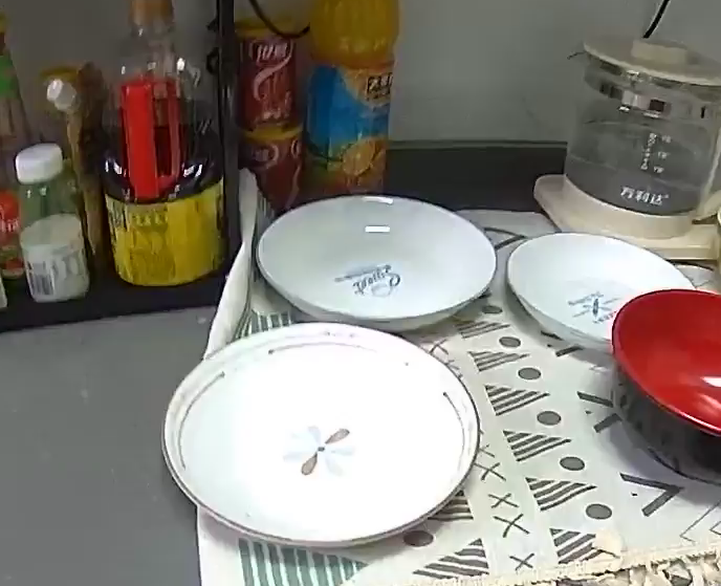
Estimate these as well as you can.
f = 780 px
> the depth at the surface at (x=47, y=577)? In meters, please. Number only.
0.412
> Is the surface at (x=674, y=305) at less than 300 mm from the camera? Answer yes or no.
No
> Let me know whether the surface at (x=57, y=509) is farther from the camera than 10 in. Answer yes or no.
Yes
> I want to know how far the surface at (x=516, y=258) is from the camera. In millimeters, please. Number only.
674
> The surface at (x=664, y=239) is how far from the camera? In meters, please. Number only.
0.711
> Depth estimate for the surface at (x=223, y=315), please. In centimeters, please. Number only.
58.3
